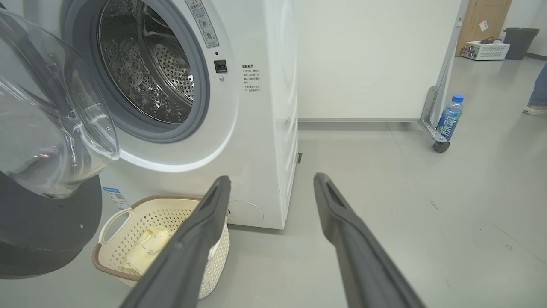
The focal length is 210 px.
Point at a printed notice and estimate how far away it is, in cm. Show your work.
Position in the image: (251, 72)
Endpoints: (250, 64), (252, 92)
Size in pixels = sqrt((252 - 250)^2 + (92 - 64)^2) = 28 px
Physical size ≈ 4.5 cm
Depth = focal length * physical size / size in pixels = 210 * 4.5 / 28 = 33.8 cm
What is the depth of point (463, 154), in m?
0.837
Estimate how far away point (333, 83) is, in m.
0.958
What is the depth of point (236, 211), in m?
0.576
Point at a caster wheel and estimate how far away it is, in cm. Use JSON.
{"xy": [439, 146], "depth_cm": 85.5}
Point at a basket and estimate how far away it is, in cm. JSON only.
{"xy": [164, 211], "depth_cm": 59.6}
